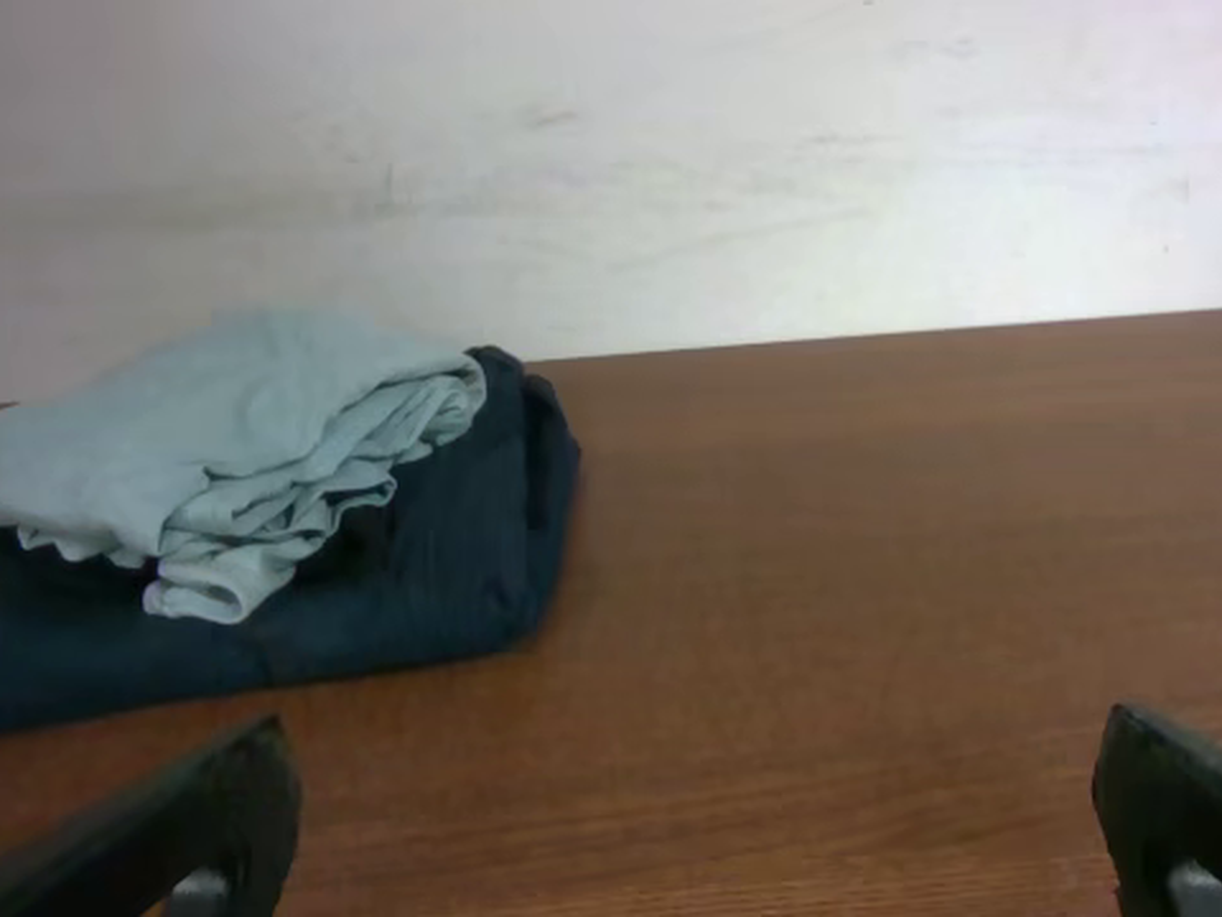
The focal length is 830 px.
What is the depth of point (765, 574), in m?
0.39
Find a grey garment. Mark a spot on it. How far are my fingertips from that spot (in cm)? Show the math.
Where the fingertips would meet: pixel (694, 753), depth ≈ 9.5 cm
Grey garment: pixel (199, 462), depth ≈ 32.3 cm
Forward = object depth - fingertip depth = 32.3 - 9.5 = 22.8 cm
Right of the fingertips ≈ -19.7 cm
Down from the fingertips ≈ -3.3 cm
Total distance = √(forward² + right² + down²) = √(22.8² + (-19.7)² + (-3.3)²) = 30.3 cm
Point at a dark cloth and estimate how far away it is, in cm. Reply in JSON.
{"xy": [24, 645], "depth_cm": 31.2}
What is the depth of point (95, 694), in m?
0.32
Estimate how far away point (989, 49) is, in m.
0.54
